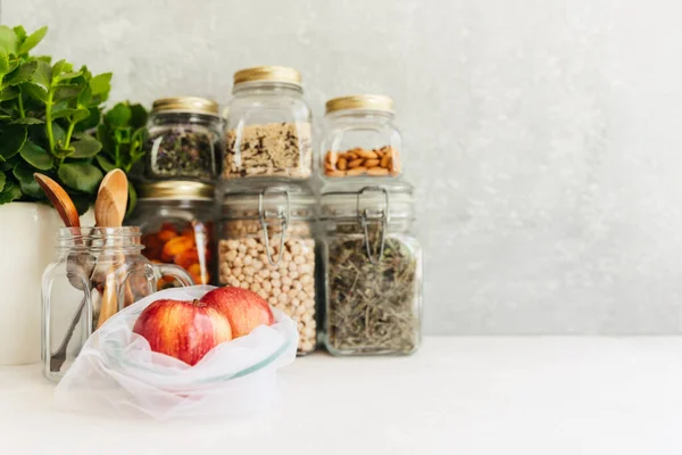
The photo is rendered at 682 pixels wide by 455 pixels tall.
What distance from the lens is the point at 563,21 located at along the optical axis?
3.64 ft

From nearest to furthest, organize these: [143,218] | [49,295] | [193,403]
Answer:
[193,403] → [49,295] → [143,218]

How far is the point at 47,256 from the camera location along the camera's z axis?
93 centimetres

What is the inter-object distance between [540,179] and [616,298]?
0.84ft

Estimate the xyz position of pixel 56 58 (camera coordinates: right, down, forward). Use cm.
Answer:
(-51, -30, 111)

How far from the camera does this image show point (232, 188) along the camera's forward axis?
995mm

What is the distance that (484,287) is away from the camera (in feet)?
3.67

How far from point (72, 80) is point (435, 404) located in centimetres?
69

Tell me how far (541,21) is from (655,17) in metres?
0.20

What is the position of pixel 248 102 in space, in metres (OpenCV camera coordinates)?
(-0.15, -0.20, 1.00)

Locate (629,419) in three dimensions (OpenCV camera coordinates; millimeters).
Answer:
(309, 206, 666)

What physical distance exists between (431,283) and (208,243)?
15.8 inches

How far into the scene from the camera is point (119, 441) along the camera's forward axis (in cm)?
60

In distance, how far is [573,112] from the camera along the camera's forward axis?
111cm

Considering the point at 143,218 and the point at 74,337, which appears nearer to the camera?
the point at 74,337

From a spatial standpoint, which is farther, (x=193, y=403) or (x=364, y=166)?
(x=364, y=166)

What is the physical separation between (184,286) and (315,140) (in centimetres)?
36

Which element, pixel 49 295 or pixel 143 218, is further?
pixel 143 218

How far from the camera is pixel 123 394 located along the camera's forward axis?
69cm

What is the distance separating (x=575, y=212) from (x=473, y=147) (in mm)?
217

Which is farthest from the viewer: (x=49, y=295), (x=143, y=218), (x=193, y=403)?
(x=143, y=218)

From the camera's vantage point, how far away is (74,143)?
3.08ft

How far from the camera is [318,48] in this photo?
3.66 feet
